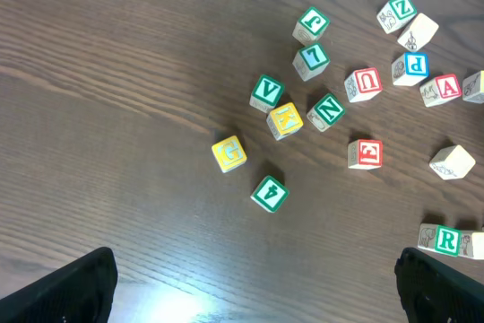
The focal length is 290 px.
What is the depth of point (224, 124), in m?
0.354
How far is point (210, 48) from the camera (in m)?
0.366
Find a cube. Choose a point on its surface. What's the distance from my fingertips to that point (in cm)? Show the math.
Where the fingertips would meet: at (250, 265), depth: about 9.5 cm
Cube: at (452, 162), depth: about 34.3 cm
Ahead = object depth - fingertip depth = 34.3 - 9.5 = 24.8 cm
Right of the fingertips: about 23.7 cm
Down from the fingertips: about -3.3 cm
Straight-line distance = sqrt(ahead^2 + right^2 + down^2) = sqrt(24.8^2 + 23.7^2 + (-3.3)^2) = 34.5 cm
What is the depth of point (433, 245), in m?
0.328
